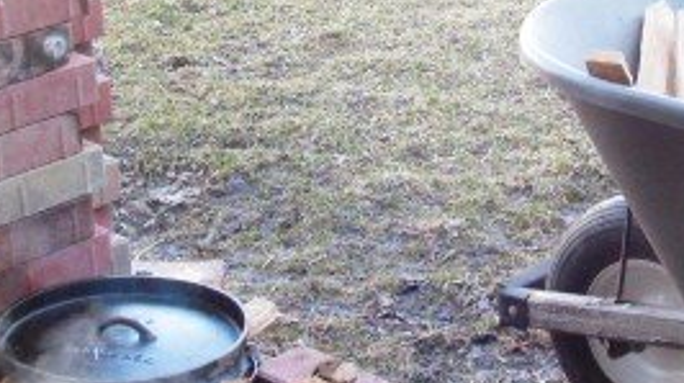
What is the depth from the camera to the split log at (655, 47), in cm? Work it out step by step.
Edges: (661, 0), (654, 94)
True size across the view: about 17.1 cm
Size in pixels = sqrt((661 - 654)^2 + (94 - 0)^2) = 94 px
Focal length: about 1630 px
Distance from the camera = focal length * true size / size in pixels = 1630 * 17.1 / 94 = 296.5 cm
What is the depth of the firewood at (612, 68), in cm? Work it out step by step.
Edges: (584, 62), (634, 75)
True size across the view: about 8.5 cm
Size in pixels = sqrt((634 - 584)^2 + (75 - 62)^2) = 52 px
Distance from the camera = focal length * true size / size in pixels = 1630 * 8.5 / 52 = 266.4 cm
